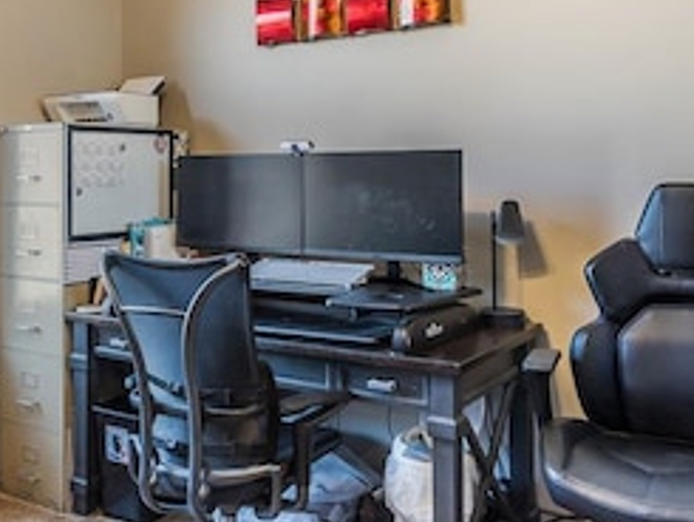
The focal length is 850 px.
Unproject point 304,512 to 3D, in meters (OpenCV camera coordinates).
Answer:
(-0.16, 0.84, 3.01)

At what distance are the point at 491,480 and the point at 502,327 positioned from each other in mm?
506

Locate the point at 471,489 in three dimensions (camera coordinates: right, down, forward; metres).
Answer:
(0.36, 0.68, 2.73)

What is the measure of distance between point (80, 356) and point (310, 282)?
37.1 inches

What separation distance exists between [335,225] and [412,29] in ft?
2.55

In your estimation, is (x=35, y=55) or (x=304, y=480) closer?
(x=304, y=480)

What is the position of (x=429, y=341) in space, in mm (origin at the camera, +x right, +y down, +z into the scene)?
(226, 223, 2545)

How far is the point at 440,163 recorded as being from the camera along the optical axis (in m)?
2.78

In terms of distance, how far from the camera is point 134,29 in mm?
3801

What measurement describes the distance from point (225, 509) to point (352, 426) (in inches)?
37.1

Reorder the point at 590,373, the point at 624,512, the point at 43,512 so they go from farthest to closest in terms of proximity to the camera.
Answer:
the point at 43,512
the point at 590,373
the point at 624,512

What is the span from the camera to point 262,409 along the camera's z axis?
2439mm

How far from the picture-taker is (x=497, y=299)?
303 cm

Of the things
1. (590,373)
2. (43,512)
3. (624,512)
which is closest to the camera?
(624,512)

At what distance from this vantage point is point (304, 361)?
2.68 m

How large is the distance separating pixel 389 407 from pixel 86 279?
1242 millimetres

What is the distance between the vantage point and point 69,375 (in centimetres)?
322

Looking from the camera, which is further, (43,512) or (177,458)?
(43,512)

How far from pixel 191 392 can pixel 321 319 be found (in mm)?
589

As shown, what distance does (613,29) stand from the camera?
2.76m

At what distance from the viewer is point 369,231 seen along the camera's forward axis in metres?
2.91

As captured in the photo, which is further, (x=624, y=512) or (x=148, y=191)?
(x=148, y=191)

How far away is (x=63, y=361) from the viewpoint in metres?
3.20
